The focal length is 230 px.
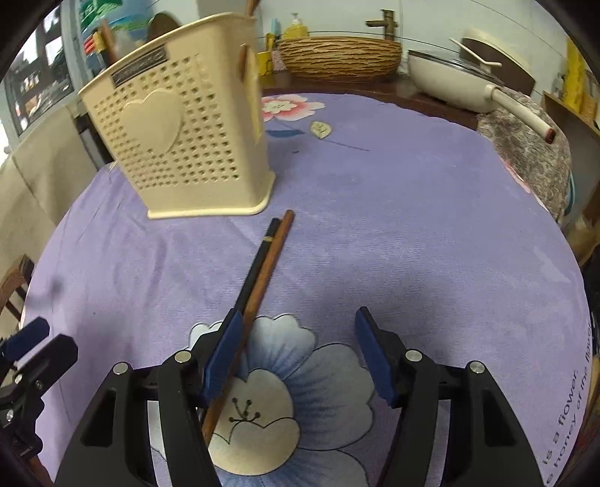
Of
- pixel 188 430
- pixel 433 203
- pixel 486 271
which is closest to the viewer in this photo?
pixel 188 430

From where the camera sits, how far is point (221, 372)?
3.08 inches

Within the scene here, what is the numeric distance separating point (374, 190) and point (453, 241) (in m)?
0.082

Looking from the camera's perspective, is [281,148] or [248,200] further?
[281,148]

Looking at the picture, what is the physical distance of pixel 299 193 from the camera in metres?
0.197

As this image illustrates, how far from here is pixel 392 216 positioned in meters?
0.170

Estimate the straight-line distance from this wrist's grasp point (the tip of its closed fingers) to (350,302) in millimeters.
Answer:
30

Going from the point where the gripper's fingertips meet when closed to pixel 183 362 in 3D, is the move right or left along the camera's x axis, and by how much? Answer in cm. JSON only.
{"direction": "left", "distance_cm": 4.3}

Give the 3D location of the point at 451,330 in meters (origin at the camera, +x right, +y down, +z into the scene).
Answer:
(0.090, 0.046, 0.109)

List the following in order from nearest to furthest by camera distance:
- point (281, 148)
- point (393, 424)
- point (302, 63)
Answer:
point (393, 424) → point (281, 148) → point (302, 63)

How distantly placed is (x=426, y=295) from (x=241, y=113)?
16.2 centimetres

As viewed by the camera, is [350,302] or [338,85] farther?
[338,85]

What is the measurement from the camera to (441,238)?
14.9 centimetres

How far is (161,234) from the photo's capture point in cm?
18.4

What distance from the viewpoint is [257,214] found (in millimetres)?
187

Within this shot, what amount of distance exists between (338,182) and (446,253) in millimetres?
113

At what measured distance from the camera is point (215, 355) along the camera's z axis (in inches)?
3.05

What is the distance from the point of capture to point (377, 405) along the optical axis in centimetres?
9.4

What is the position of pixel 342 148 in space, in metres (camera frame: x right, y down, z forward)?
(0.049, -0.120, 0.243)

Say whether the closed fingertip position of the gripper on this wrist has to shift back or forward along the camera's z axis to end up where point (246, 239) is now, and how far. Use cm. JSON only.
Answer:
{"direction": "forward", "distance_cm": 4.1}

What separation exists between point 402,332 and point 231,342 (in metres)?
0.092

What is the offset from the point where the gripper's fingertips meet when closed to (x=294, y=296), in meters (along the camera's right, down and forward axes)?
(-0.005, -0.010, 0.010)

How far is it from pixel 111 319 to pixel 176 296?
0.068 metres

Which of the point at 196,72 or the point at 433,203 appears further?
the point at 433,203

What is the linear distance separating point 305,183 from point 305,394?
17.1cm

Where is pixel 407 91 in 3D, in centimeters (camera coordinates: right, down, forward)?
(28.8, -43.1, 45.3)

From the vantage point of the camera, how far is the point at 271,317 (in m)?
0.132
